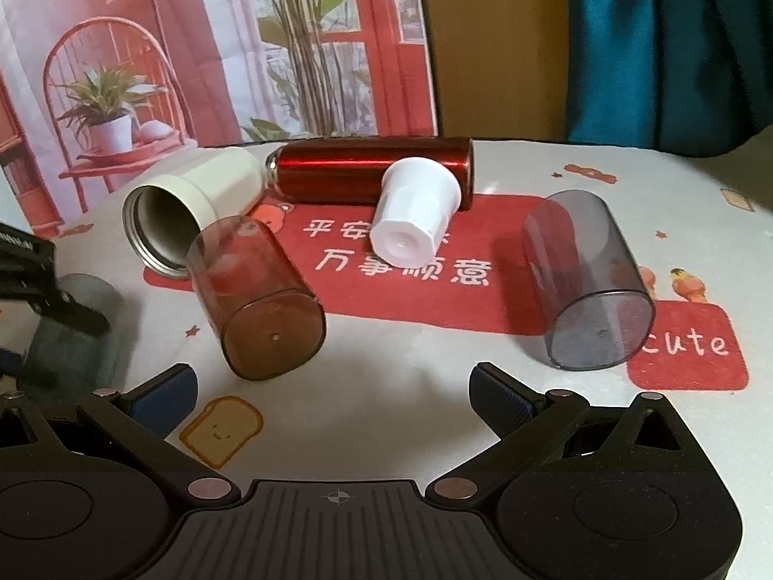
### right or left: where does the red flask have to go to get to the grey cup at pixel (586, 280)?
right

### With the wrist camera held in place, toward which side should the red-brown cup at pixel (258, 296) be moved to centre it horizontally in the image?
right

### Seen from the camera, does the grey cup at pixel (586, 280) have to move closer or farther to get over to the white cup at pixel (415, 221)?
farther

